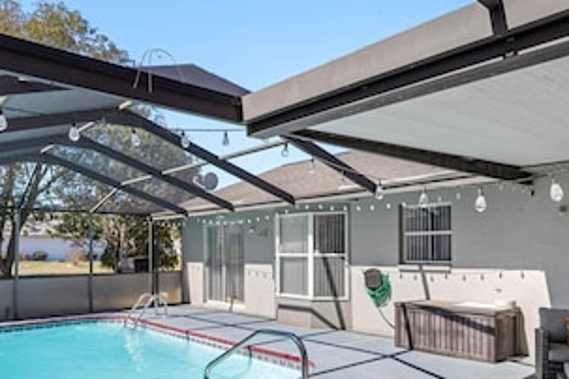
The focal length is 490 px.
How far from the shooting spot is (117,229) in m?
16.8

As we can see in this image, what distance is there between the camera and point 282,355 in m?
7.83

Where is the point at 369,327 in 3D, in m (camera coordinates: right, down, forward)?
(1.81, 2.93, 9.96)

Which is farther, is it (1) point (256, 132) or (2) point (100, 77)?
(1) point (256, 132)

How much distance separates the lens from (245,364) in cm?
841

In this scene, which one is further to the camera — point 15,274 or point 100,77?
point 15,274

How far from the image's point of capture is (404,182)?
8.59 m

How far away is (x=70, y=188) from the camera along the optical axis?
48.2ft

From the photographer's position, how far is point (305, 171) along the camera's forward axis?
1266cm

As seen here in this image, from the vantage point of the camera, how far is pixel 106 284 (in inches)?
581

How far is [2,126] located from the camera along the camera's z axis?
5532mm

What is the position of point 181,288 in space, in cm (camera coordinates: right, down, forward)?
(-325, 326, 1608)

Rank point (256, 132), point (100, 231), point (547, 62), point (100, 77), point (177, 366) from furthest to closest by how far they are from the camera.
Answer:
point (100, 231), point (177, 366), point (256, 132), point (100, 77), point (547, 62)

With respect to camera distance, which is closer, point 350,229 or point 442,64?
point 442,64

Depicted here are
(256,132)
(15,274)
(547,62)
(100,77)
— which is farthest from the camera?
(15,274)

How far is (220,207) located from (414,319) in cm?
692

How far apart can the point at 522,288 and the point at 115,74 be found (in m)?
6.57

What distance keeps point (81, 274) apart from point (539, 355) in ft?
41.0

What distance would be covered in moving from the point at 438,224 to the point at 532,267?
2062 mm

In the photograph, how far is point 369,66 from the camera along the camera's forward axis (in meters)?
3.71

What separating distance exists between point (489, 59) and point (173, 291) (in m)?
14.3

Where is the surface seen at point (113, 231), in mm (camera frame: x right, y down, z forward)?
(-5506, 1484, 16767)

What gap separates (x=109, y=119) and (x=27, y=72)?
12.0ft
